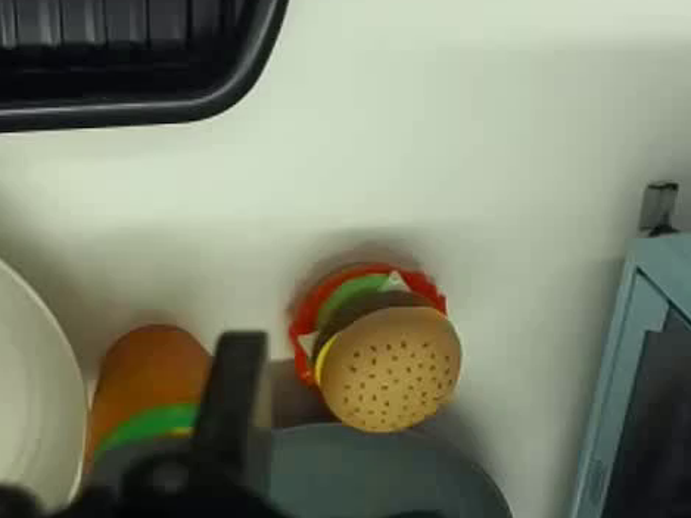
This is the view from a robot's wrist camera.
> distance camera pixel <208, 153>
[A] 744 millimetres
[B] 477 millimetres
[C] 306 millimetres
[B] 477 millimetres
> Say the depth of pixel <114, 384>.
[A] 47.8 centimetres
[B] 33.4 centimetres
[A] 47.8 centimetres
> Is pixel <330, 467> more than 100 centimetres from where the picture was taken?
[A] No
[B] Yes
[A] No
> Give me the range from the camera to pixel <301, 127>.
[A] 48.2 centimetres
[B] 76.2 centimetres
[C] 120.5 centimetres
[A] 48.2 centimetres
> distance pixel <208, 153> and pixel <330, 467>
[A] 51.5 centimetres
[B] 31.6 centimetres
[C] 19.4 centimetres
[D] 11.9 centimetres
[C] 19.4 centimetres
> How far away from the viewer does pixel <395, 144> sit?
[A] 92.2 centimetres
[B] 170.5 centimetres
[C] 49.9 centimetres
[C] 49.9 centimetres
